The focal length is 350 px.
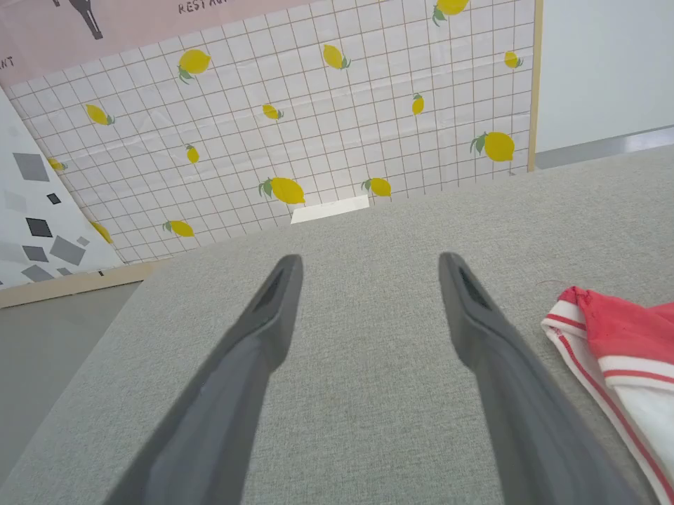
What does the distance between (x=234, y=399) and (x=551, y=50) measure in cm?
123.0

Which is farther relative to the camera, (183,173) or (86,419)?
(183,173)

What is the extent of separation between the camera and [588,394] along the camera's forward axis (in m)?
0.193

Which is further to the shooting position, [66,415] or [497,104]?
[497,104]

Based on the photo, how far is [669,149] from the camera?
40.2cm

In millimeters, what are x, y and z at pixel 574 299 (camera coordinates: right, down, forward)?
(153, 31, 210)

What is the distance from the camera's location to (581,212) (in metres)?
0.324

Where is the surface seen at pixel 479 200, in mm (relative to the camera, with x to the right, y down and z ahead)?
(171, -63, 398)

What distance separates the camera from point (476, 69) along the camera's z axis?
795 millimetres

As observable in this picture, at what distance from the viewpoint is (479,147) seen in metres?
0.905

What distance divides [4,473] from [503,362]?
1090mm

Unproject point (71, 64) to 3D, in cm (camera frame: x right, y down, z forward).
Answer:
(-62.0, -44.0, 79.0)

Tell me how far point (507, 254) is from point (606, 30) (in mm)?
1067

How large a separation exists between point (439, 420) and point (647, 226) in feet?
0.855

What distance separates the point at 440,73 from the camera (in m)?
0.801

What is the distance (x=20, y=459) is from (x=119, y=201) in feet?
2.832

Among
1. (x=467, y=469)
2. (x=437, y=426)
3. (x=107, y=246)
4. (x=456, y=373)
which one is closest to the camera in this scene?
(x=467, y=469)

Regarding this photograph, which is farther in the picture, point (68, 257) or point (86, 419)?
point (68, 257)

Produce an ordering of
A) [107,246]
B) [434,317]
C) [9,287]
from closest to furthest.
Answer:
[434,317] → [107,246] → [9,287]

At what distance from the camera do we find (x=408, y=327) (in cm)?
26.4

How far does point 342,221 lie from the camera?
0.443m

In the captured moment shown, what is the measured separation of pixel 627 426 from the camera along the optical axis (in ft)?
0.559

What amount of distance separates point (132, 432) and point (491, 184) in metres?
0.448
